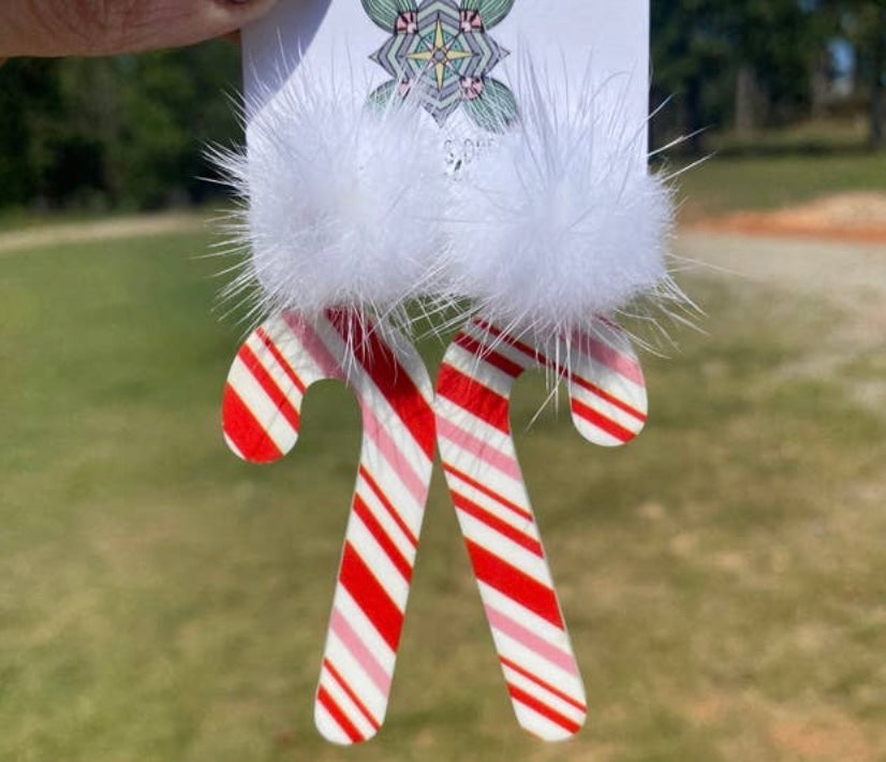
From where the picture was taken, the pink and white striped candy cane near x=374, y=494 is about 8in away.
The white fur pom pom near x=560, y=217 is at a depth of 7in.
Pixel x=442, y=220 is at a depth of 7in.
